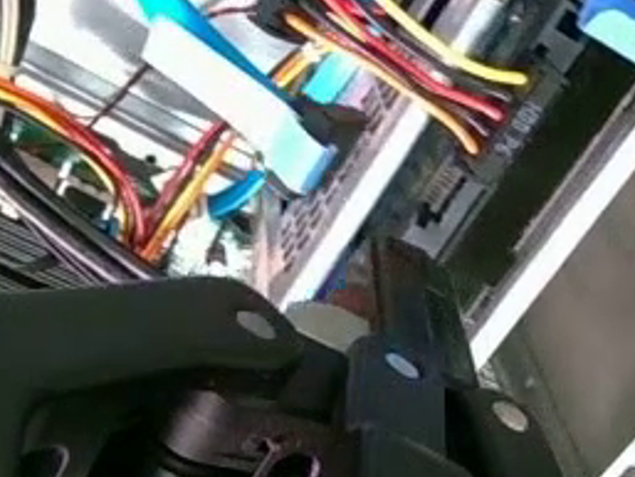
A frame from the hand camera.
Q: What is the direct line distance between the surface at (401, 322) and the surface at (233, 28)? (Unit: millimeters)
A: Approx. 212 mm
Q: Given the surface at (240, 325) and the surface at (512, 18), return the one closer to the camera.
A: The surface at (240, 325)
Q: the depth at the surface at (604, 463)? (Unit: millimeters)
A: Approx. 252 mm
